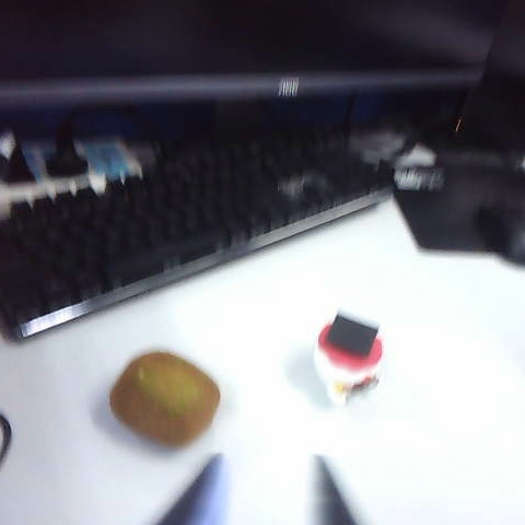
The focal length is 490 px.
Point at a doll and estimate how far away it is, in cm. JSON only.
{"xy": [350, 354], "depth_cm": 36.8}
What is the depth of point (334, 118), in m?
0.79
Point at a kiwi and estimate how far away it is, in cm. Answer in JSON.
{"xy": [163, 397], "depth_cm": 31.8}
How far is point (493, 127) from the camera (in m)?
0.74
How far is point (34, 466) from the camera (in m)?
0.32
